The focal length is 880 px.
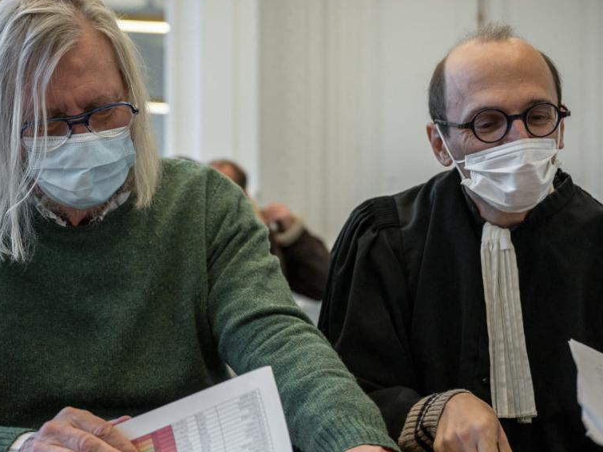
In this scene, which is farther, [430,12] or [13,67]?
[430,12]

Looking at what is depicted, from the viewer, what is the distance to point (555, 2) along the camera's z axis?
5682 mm

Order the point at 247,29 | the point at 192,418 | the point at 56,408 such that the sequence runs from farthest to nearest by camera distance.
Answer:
1. the point at 247,29
2. the point at 56,408
3. the point at 192,418

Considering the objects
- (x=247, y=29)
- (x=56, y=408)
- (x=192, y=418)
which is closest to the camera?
(x=192, y=418)

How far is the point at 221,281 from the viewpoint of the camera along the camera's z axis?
5.31 ft

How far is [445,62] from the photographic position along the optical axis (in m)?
1.87

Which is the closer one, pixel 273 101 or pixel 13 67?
pixel 13 67

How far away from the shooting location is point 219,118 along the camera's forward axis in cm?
527

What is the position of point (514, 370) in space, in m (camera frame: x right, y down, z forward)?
(0.40, 0.27, 1.67)

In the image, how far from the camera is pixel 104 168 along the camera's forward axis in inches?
62.0

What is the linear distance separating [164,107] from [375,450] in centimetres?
459

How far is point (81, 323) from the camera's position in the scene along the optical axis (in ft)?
5.11

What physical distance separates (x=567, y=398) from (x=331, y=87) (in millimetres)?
4167

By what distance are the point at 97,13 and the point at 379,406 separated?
0.88m

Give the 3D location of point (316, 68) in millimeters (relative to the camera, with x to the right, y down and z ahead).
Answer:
(97, -1015, 5623)

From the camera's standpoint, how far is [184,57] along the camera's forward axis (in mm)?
5440

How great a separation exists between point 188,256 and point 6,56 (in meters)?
0.49

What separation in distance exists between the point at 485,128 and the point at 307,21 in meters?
4.04

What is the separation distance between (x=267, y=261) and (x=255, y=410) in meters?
0.50

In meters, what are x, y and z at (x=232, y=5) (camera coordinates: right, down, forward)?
(-0.41, -1.33, 5.24)

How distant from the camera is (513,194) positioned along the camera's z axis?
173 cm

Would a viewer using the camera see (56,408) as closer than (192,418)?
No

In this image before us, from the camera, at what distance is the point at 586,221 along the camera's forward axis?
1.77m
